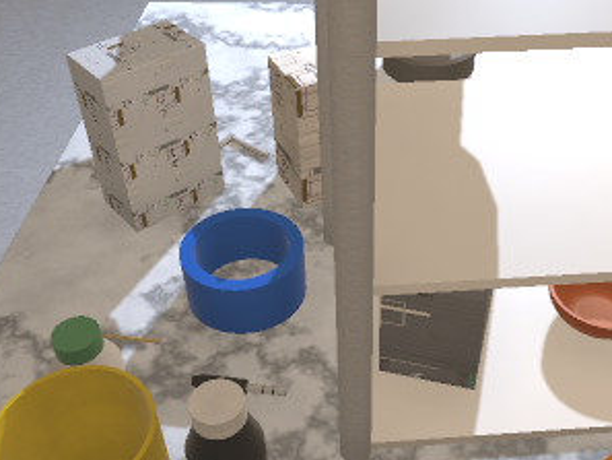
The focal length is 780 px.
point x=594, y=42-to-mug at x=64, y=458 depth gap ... 17.2 centimeters
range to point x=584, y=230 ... 46.2 centimeters
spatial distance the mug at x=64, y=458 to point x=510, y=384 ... 30.8 centimeters
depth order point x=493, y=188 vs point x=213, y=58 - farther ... point x=213, y=58
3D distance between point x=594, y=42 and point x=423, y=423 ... 29.8 centimeters
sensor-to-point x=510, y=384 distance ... 56.1 centimeters
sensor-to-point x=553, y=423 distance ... 53.3 centimeters
